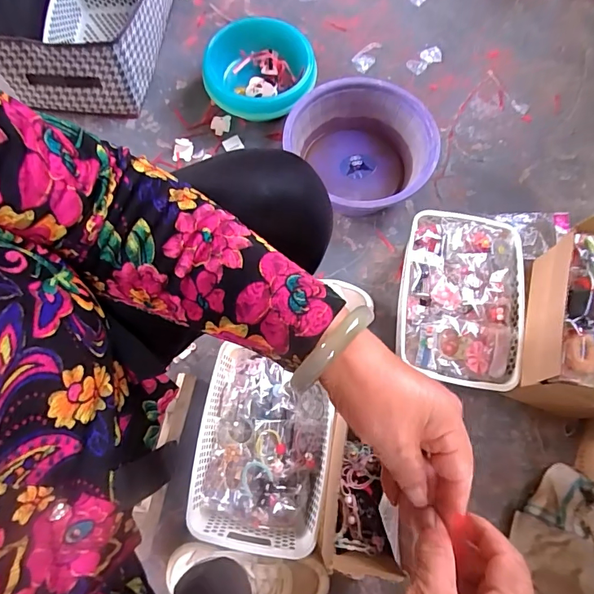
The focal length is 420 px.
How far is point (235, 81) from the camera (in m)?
0.87
